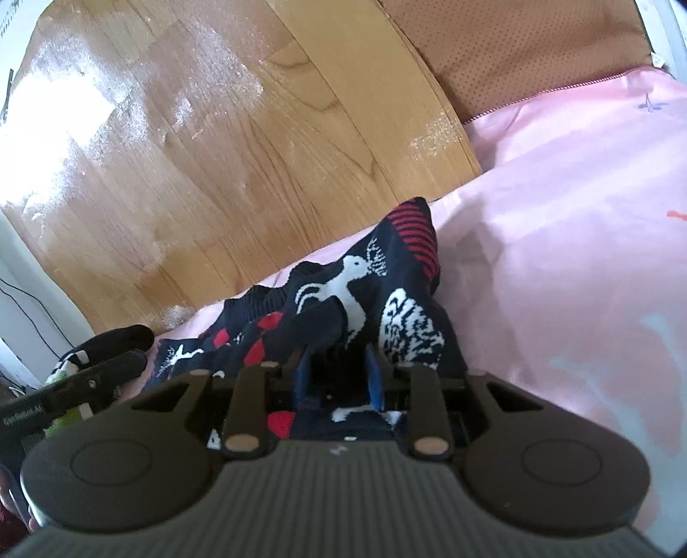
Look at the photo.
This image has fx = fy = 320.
Query: Can you tell how far the spot at (99, 201) is from the camera (cm)? Roughly is fine.
Result: 37cm
Query: How long would a straight line from the spot at (260, 22) to the spot at (99, 201) be (cm)? Roughly is fine.
Result: 34cm
Query: What distance is there between the spot at (183, 88) and the spot at (599, 220) (cm)? Roughly is fine.
Result: 40cm
Query: How far into the scene is the spot at (570, 259), counting from the camera (cm)? Roughly is fine.
Result: 14cm
Query: Distance, the spot at (570, 259) to the spot at (227, 254) (cm)? Roughly is fine.
Result: 38cm
Query: nearer the camera? the spot at (260, 22) or the spot at (191, 261)
Result: the spot at (260, 22)
